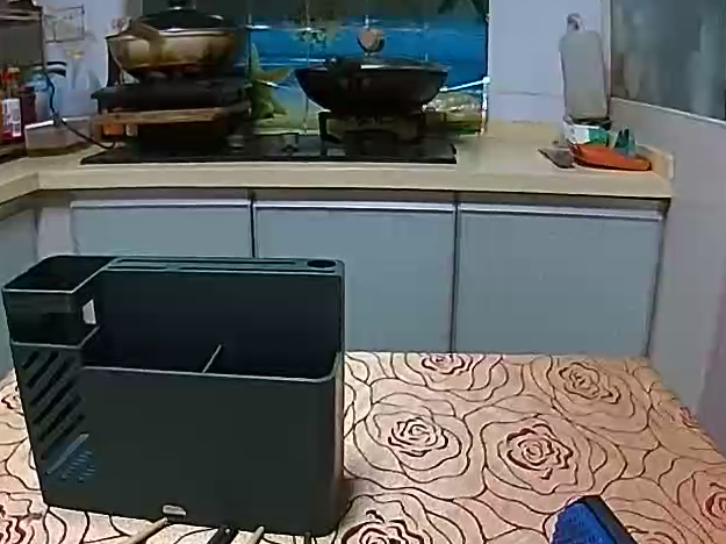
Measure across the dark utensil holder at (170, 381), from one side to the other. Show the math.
True size ≈ 16.6 cm
Opposite edges: (171, 511), (176, 259)
Size in pixels = sqrt((176 - 171)^2 + (511 - 259)^2) = 252 px
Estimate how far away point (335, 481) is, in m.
0.443
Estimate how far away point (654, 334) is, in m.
1.178
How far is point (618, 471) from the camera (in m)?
0.487
